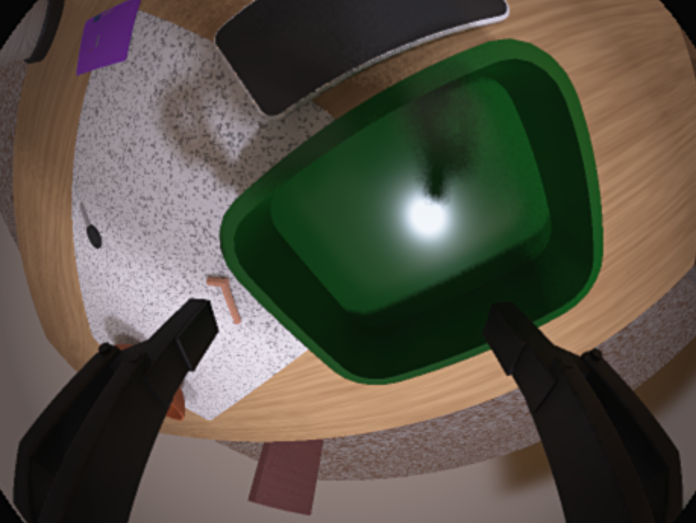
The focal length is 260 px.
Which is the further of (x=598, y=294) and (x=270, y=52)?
(x=598, y=294)

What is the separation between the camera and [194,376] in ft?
0.937

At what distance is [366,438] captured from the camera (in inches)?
85.70

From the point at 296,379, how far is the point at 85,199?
0.964ft

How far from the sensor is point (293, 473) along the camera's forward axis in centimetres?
130.9

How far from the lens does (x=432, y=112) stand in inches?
4.20

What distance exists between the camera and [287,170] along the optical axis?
0.281ft

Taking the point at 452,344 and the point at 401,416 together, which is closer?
the point at 452,344

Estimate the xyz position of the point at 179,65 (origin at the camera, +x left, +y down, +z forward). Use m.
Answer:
(0.101, -0.120, 0.099)

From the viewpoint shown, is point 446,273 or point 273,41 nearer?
point 273,41

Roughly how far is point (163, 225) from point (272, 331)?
0.126 m

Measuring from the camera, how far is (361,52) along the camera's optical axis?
90 millimetres

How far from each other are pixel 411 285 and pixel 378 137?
0.307 feet

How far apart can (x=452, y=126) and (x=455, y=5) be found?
67 mm

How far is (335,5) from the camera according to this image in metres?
0.077

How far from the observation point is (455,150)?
115 mm

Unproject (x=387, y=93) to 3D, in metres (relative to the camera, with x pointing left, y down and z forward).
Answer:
(-0.012, -0.053, 0.068)
